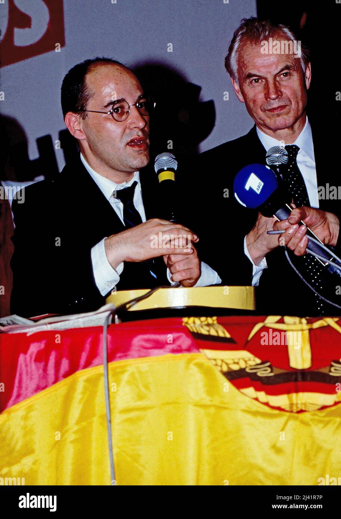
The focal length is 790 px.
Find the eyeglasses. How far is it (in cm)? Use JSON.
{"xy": [125, 108], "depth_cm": 165.8}
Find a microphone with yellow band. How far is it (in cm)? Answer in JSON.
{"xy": [166, 182], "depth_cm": 139.0}
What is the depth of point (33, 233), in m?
1.61
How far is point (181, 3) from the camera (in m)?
2.03
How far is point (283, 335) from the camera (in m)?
1.10
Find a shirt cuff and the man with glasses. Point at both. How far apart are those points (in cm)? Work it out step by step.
Shirt cuff: at (104, 269), depth ≈ 142.2 cm
Man with glasses: at (100, 205), depth ≈ 163.9 cm
Difference in the image plane ≈ 13.2 cm
Depth difference = 163.9 − 142.2 = 21.7 cm
Distance = √(difference in the image plane² + depth difference²) = √(13.2² + 21.7²) = 25.4 cm
